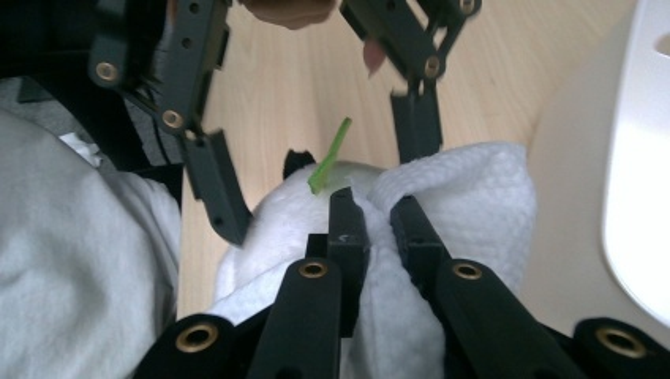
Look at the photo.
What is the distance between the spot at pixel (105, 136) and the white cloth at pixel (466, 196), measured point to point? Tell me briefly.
roughly 556 millimetres
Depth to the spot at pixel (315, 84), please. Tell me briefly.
About 388 millimetres.
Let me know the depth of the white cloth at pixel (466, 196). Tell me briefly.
Looks like 104 millimetres.
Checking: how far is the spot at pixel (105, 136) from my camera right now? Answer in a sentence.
I'd say 503 millimetres.
